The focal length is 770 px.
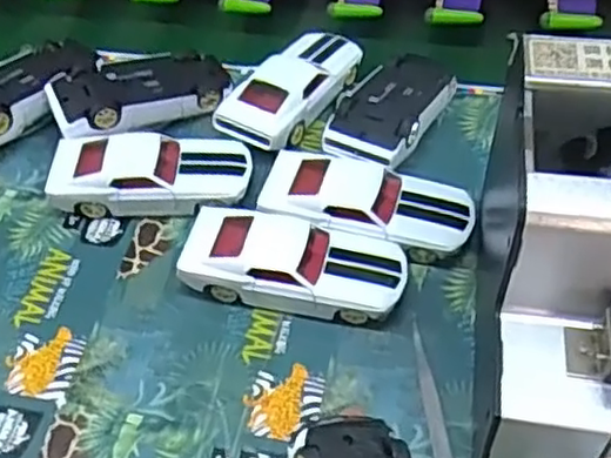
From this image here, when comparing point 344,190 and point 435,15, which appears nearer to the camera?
point 344,190

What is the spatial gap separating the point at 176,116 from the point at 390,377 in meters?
0.247

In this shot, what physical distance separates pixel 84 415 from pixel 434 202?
0.239 meters

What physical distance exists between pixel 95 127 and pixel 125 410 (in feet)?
0.654

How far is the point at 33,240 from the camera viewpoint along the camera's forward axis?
492 mm

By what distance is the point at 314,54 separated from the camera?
56.6cm

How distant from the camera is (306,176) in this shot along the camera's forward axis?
480 millimetres

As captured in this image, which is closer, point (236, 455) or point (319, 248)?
point (236, 455)

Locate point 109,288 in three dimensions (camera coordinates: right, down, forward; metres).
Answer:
(-0.119, 0.036, 0.466)

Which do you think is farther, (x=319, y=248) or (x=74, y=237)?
(x=74, y=237)

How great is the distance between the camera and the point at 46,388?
1.384 feet

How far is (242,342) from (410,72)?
0.233 metres

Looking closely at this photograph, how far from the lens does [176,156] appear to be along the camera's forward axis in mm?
504

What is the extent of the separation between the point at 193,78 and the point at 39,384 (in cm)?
24.5

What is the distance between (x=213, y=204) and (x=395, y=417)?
177mm

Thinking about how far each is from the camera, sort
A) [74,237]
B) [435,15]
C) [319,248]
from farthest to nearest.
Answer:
[435,15] → [74,237] → [319,248]

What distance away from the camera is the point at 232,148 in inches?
20.02

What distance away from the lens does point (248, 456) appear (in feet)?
1.292

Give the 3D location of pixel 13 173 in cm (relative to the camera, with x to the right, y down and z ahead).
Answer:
(-20.4, -3.9, 53.2)

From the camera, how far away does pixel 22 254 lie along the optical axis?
1.587ft

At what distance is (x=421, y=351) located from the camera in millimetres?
429

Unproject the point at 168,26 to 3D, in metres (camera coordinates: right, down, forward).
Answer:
(-0.120, -0.178, 0.671)

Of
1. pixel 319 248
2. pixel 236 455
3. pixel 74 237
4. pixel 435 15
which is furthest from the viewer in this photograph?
pixel 435 15
